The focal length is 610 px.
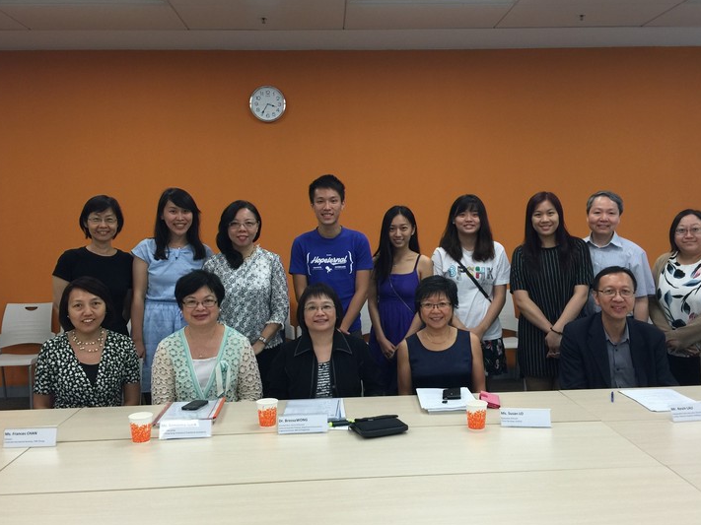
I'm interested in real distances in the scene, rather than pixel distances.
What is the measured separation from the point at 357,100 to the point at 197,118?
4.28 ft

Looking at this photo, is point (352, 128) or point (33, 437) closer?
point (33, 437)

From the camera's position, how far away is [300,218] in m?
5.03

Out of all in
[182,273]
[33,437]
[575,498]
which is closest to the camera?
[575,498]

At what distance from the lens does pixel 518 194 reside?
16.6 feet

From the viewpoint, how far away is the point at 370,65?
4949 mm

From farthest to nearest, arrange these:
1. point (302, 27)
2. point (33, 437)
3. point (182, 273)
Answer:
point (302, 27)
point (182, 273)
point (33, 437)

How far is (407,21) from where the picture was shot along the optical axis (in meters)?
4.22

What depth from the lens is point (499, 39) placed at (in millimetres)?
4722

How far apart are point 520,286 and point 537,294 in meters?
0.10

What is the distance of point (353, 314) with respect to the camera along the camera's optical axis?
132 inches

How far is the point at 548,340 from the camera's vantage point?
121 inches

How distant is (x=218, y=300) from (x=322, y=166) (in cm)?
254

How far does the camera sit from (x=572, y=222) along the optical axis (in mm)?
5076

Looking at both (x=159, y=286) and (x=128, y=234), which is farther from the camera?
(x=128, y=234)

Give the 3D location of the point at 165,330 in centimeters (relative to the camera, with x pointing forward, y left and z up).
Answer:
(322, 97, -36)

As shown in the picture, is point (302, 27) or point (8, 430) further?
point (302, 27)

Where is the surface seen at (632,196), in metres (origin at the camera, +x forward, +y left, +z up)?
(5.06, -2.38, 0.56)

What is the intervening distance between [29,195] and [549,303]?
13.5ft

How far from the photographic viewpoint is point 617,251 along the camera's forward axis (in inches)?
128

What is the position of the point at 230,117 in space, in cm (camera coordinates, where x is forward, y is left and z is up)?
(494, 97, 118)

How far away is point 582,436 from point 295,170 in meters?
3.48

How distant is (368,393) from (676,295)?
1.74 m
